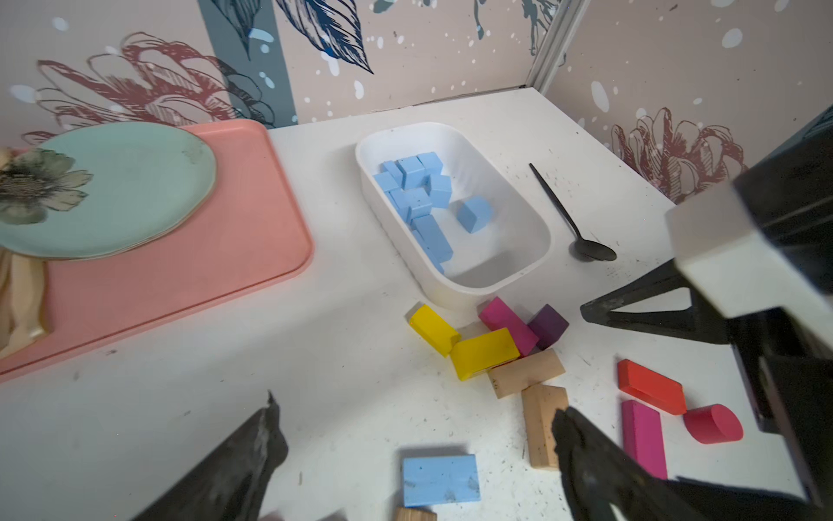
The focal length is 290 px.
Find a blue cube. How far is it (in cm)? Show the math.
Position in the image: (426, 225)
Opposite edges: (420, 217), (447, 260)
Span in the image = √((447 − 420)² + (260 − 217)²) = 51 px
Real span ≈ 6.4 cm
Distance = focal length × real span / span in the image = 290 × 6.4 / 51 = 36.4 cm
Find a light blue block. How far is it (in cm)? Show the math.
Position in the image: (437, 480)
Opposite edges: (403, 483), (477, 476)
Span in the image = √((477 − 403)² + (483 − 476)²) = 74 px
Real span ≈ 5.9 cm
Distance = focal length × real span / span in the image = 290 × 5.9 / 74 = 23.1 cm
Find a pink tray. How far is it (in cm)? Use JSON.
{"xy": [241, 246], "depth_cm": 32.3}
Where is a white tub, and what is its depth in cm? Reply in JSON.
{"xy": [501, 252], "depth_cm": 38.6}
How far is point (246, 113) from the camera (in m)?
0.441
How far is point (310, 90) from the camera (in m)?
0.470
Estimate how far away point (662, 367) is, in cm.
33.3
